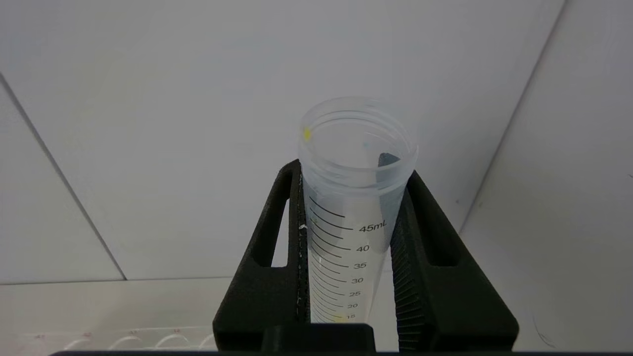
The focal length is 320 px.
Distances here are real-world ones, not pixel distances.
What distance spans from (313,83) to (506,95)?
0.158 m

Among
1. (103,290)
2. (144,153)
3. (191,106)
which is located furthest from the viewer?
(103,290)

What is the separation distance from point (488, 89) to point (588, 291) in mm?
159

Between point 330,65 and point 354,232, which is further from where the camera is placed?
point 330,65

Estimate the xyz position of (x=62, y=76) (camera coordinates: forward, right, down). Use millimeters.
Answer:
(228, -184, -76)

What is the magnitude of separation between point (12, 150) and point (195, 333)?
0.767ft

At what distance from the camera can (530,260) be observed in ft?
0.853

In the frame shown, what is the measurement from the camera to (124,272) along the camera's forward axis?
379 millimetres

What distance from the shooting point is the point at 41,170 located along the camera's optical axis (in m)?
0.279

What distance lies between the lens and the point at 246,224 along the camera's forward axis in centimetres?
33.9

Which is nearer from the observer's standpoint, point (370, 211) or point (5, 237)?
point (370, 211)

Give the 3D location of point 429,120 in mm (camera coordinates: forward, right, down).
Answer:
(273, 93, -52)

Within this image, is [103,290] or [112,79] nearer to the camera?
[112,79]

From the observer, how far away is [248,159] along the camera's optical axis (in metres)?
0.287

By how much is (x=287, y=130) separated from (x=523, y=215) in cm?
21.0

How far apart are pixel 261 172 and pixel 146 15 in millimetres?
146

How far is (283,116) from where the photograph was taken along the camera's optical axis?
0.261 meters

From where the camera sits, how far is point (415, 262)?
0.115m

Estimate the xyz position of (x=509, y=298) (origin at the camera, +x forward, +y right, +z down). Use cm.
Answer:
(28.9, 17.2, 10.5)

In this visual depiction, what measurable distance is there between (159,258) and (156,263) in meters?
0.012

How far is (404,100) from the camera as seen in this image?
0.849 feet

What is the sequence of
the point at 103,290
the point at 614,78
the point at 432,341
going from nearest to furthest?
1. the point at 432,341
2. the point at 614,78
3. the point at 103,290

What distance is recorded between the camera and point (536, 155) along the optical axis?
0.817 ft
